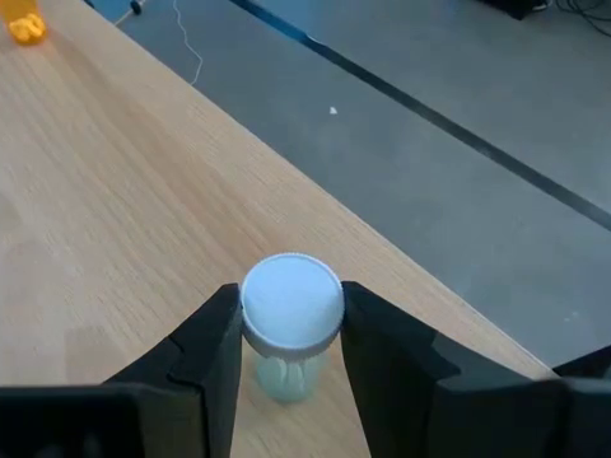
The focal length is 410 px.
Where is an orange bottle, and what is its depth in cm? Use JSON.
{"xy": [31, 33], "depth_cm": 25.6}
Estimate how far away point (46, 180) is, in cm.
19.7
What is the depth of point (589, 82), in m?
1.820
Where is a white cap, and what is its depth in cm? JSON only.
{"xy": [290, 285], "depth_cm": 10.1}
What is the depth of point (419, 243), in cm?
134.2
